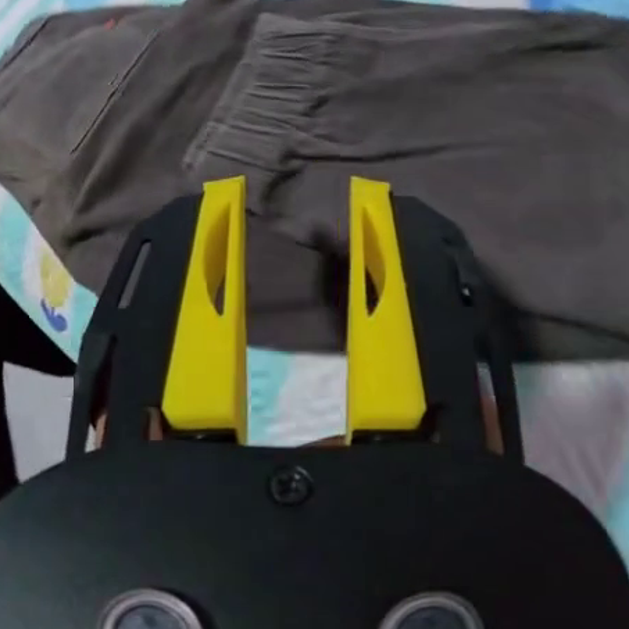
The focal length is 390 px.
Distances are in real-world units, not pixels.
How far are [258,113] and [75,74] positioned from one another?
0.23m

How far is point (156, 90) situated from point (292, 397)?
10.84 inches

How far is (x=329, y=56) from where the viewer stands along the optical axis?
0.28 meters

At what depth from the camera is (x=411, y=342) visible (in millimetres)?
78

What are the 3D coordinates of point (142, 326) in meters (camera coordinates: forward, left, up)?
(0.077, 0.035, -0.004)

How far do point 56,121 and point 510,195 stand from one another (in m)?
0.42

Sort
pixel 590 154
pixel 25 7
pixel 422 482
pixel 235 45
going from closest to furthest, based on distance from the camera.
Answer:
pixel 422 482 → pixel 590 154 → pixel 235 45 → pixel 25 7

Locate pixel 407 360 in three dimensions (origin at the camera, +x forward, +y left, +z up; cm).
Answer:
(7.6, -1.8, -0.9)

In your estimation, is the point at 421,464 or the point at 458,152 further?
the point at 458,152

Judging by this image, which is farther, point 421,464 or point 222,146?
point 222,146

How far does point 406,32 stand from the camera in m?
0.27

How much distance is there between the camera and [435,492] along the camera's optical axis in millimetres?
55

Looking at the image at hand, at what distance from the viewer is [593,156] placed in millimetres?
225

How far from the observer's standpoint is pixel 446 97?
0.26 meters

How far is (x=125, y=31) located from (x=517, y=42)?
16.04 inches

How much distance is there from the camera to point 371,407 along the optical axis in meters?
0.07

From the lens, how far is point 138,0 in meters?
0.39

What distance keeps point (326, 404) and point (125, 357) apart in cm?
20.1

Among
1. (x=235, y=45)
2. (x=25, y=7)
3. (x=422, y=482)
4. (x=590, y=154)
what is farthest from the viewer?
(x=25, y=7)

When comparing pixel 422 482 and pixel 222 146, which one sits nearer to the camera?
pixel 422 482

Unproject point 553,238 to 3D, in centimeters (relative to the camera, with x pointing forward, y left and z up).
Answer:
(23.5, -16.0, 4.1)

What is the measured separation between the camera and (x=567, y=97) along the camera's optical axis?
22.9 cm

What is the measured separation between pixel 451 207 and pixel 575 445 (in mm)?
180
